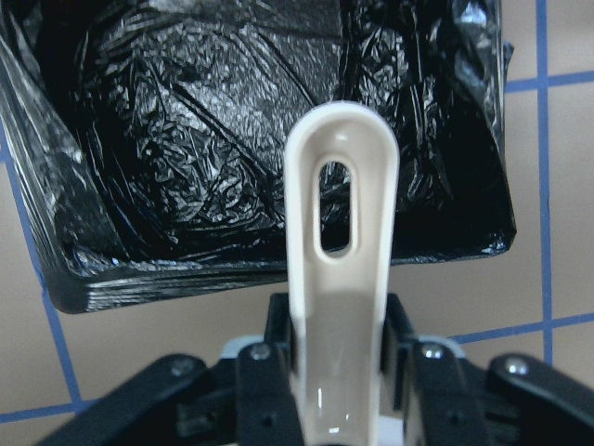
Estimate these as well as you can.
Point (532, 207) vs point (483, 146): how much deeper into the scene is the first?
approximately 8.9 cm
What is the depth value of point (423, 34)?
approximately 31.9 cm
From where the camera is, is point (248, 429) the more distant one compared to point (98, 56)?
no
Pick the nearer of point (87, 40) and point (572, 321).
point (87, 40)
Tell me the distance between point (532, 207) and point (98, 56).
approximately 40.2 cm
